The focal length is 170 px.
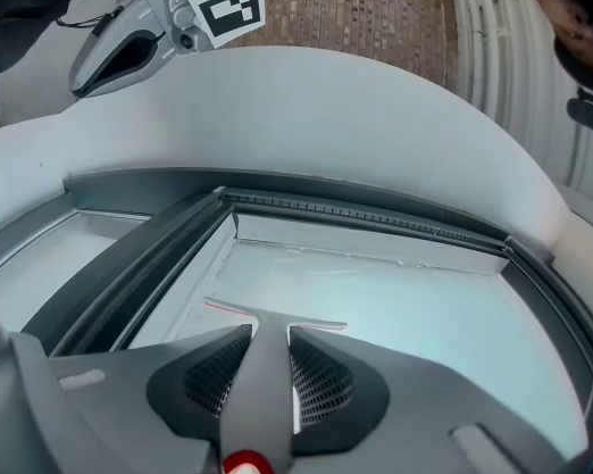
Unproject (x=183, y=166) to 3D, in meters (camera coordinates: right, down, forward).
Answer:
(-0.259, -0.169, 0.335)

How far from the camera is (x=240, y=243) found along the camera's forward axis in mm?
296

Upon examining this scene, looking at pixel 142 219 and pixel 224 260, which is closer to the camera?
pixel 224 260

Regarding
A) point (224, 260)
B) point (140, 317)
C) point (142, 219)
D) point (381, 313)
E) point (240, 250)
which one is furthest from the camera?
point (142, 219)

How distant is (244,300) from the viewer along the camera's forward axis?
0.192 m

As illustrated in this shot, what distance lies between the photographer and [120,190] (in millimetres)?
321

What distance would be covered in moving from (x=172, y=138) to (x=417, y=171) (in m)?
0.556

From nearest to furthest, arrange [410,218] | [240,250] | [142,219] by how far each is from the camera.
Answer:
[240,250] < [410,218] < [142,219]

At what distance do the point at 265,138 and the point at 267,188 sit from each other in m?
0.104

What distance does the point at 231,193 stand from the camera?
10.99 inches

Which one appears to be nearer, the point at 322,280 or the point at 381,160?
the point at 322,280

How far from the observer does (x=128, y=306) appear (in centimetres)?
8.8

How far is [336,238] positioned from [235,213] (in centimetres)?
18.6

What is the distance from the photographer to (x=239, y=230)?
11.94 inches

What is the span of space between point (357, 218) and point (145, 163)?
51.4 cm

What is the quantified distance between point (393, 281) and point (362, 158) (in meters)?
0.243

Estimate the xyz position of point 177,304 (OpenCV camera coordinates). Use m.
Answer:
(-0.115, 0.066, 0.137)

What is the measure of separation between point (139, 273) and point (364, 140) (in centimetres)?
40.5

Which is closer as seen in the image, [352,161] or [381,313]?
[381,313]

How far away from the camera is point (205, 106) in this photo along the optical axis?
277 millimetres

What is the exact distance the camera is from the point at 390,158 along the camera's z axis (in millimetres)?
328

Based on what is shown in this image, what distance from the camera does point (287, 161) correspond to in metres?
0.339

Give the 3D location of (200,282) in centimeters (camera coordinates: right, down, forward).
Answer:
(-11.5, 5.5, 18.4)
